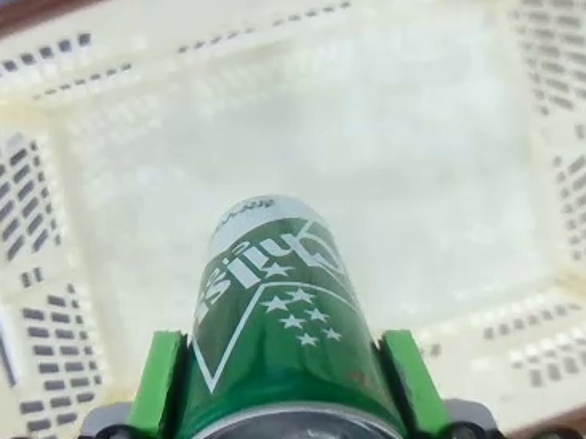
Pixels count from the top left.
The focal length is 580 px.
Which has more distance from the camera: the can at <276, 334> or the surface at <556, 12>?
the surface at <556, 12>
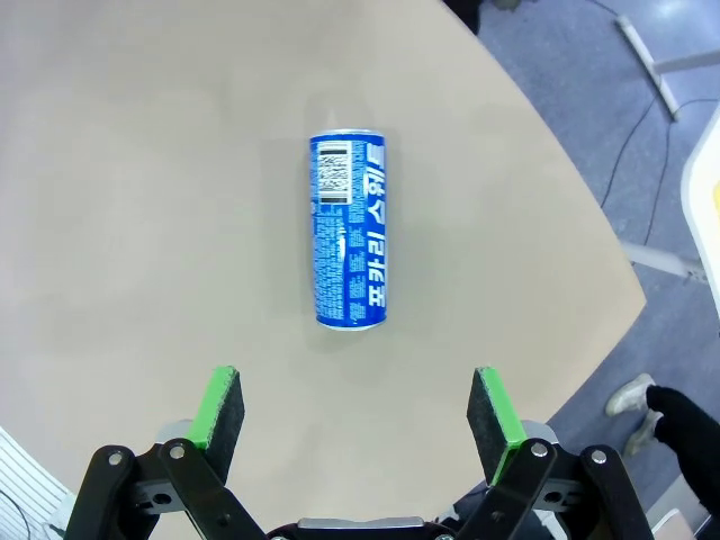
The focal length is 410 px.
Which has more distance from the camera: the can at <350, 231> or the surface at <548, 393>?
the surface at <548, 393>
